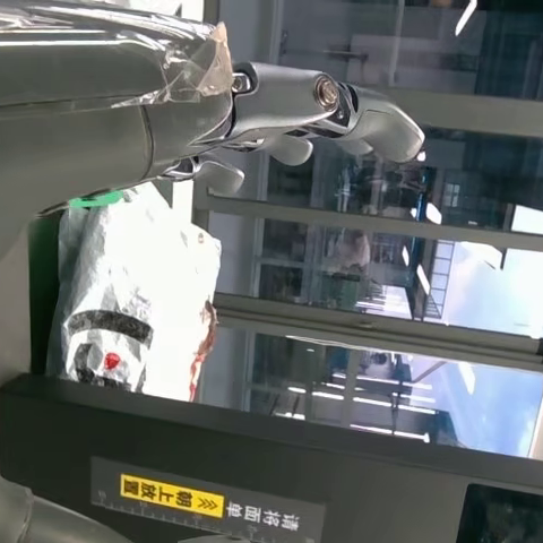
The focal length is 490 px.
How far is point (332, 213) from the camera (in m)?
2.31
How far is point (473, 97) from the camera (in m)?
2.10
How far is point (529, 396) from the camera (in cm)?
230.4
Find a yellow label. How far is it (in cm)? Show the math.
Location: (140, 489)
Endpoints: (120, 485), (223, 507)
Size in pixels = sqrt((223 - 120)^2 + (507 - 485)^2) = 105 px
Real size: about 9.3 cm
Distance = focal length * real size / size in pixels = 490 * 9.3 / 105 = 43.4 cm
